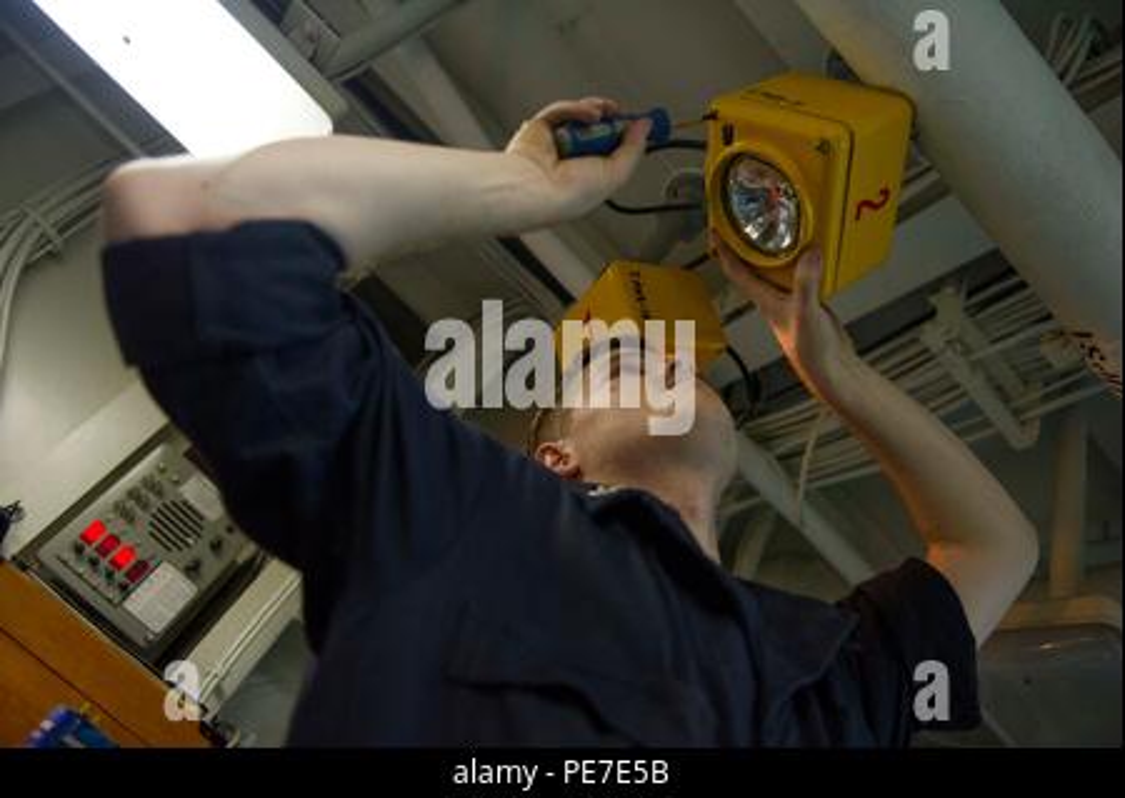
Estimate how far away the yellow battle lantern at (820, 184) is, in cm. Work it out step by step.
Opposite edges: (824, 76), (824, 295)
Real span ~ 26.3 cm
Span in the image = 295 - 76 = 219 px
Focal length ~ 990 px
Depth = focal length * real span / span in the image = 990 * 26.3 / 219 = 118.9 cm
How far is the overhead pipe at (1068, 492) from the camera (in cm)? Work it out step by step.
Opposite edges: (1074, 410), (1064, 597)
Real span ~ 35.8 cm
Span in the image = sqrt((1074 - 1064)**2 + (597 - 410)**2) = 187 px
Depth = focal length * real span / span in the image = 990 * 35.8 / 187 = 189.5 cm
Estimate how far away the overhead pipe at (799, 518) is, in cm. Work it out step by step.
Opposite edges: (740, 449), (868, 577)
Real span ~ 36.3 cm
Span in the image = sqrt((868 - 740)**2 + (577 - 449)**2) = 181 px
Depth = focal length * real span / span in the image = 990 * 36.3 / 181 = 198.5 cm
